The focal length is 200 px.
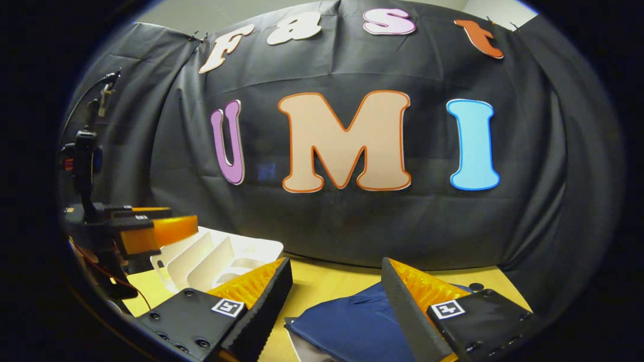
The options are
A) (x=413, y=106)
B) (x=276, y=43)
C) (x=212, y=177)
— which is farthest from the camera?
(x=212, y=177)

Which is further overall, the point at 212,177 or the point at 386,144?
the point at 212,177

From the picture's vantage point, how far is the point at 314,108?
46.4cm

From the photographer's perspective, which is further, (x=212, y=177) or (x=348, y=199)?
(x=212, y=177)

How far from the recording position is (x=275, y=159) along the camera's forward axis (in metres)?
0.548

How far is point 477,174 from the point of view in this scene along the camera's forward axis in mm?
369

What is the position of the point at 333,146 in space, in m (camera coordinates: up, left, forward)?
(0.098, -0.027, 0.472)

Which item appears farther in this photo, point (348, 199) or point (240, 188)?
point (240, 188)

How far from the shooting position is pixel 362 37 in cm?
39.2

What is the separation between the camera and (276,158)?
1.790 feet

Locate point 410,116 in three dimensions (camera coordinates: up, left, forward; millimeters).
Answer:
(178, -212, 402)

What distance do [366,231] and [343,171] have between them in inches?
8.25

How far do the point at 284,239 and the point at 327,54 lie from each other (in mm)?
685

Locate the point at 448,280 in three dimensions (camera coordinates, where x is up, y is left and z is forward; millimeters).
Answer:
(-362, -387, 422)

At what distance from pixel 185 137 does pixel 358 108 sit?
79.2 cm

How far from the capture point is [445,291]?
0.070 meters

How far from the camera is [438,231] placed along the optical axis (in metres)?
0.440

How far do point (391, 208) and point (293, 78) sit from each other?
501mm

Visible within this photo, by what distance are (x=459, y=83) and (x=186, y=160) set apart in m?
1.098

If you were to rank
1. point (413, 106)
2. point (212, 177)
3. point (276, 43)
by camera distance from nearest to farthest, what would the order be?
point (413, 106)
point (276, 43)
point (212, 177)

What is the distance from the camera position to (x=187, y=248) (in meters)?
0.377

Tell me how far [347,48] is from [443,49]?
0.280m

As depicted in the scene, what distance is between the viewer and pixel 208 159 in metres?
0.674
